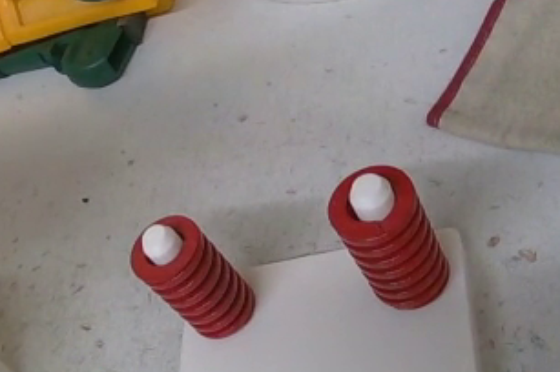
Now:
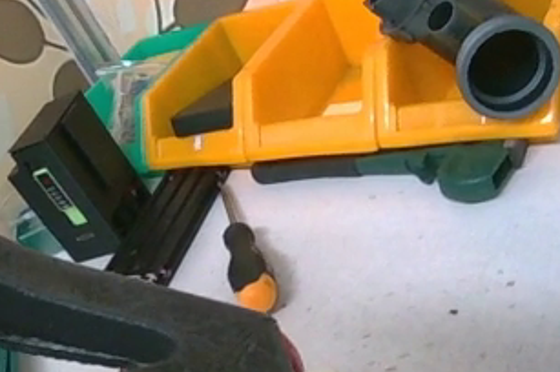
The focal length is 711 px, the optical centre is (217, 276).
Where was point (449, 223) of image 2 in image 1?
[84, 110]
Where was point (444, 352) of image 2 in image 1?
[77, 242]
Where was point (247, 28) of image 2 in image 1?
out of view
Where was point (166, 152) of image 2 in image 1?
out of view
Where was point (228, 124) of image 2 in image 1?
out of view
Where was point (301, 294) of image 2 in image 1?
out of view
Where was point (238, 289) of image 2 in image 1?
out of view
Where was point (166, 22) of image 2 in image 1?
out of view
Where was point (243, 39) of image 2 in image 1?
out of view
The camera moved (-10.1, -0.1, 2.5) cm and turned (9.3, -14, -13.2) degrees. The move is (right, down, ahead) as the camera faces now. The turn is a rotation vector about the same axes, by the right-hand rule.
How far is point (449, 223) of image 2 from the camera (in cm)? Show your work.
Same point in image 1: (84, 110)
Lens distortion: small
Without the rotation = (84, 110) rotated by (-9.3, 14, 13.2) degrees = (286, 224)
Shift in x = 286 − 449 = -163 px
Pixels from centre = 286 − 217 = 69 px
Depth = (focal length × move right − pixels from centre × move ahead) / shift = (711 × (-10.1) − 69 × 2.5) / (-163) = (-7181.1 − 172.5) / (-163) = -7353.6 / (-163) = 45.1 cm
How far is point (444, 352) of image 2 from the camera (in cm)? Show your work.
Same point in image 1: (77, 242)
Lens distortion: small
Without the rotation = (77, 242) rotated by (-9.3, 14, 13.2) degrees = (249, 346)
Shift in x = 249 − 444 = -195 px
Pixels from centre = 249 − 217 = 32 px
Depth = (focal length × move right − pixels from centre × move ahead) / shift = (711 × (-10.1) − 32 × 2.5) / (-195) = (-7181.1 − 80) / (-195) = -7261.1 / (-195) = 37.2 cm
